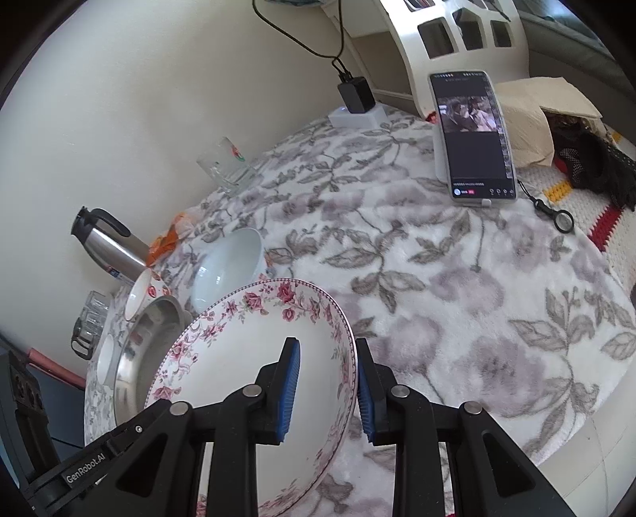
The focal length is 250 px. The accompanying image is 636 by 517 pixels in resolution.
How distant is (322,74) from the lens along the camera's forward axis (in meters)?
0.457

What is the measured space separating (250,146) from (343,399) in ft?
2.095

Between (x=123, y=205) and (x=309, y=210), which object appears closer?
(x=309, y=210)

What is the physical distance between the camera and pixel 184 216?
48.5cm

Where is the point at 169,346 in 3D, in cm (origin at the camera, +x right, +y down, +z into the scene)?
(-22.2, 9.6, 29.4)

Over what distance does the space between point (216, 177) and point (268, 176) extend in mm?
110

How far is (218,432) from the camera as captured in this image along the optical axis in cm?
5.7

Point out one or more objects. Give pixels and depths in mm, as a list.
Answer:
- tablecloth [457, 278]: 189 mm

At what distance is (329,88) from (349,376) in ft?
2.177

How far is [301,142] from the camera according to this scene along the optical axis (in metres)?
0.468

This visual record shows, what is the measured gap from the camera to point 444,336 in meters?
0.172

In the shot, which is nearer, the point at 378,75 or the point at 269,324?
the point at 269,324

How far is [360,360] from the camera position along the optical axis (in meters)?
0.102

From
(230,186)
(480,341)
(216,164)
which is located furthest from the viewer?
(230,186)

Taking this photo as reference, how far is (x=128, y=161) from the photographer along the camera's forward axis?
1.457 ft

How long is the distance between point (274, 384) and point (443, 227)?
0.211 meters

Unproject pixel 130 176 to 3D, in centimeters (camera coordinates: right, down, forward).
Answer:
(-53.2, -28.8, 47.5)

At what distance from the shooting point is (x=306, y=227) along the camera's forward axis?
0.311 metres
